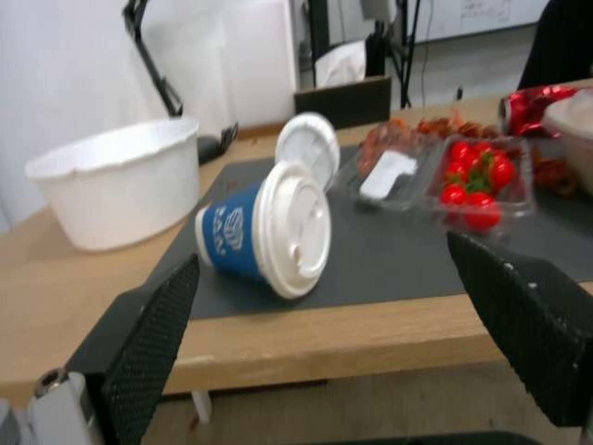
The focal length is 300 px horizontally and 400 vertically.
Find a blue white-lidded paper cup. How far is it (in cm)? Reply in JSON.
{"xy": [269, 232], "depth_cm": 23.4}
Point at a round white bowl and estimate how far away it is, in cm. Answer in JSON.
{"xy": [118, 186], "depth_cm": 37.1}
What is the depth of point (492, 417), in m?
0.966
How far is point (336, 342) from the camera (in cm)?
23.2
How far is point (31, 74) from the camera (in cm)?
79.8
